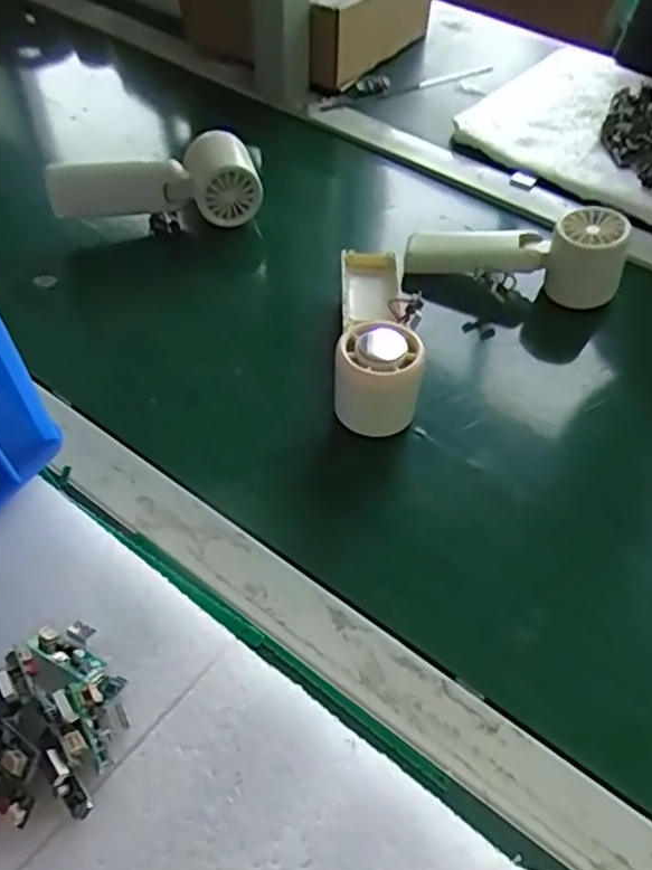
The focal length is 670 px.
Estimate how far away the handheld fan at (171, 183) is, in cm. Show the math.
Endpoints: (44, 179), (261, 179)
Actual size ≈ 17.8 cm
Apparent size = 261 - 44 = 217 px
Distance = focal length × actual size / apparent size = 670 × 17.8 / 217 = 55.0 cm
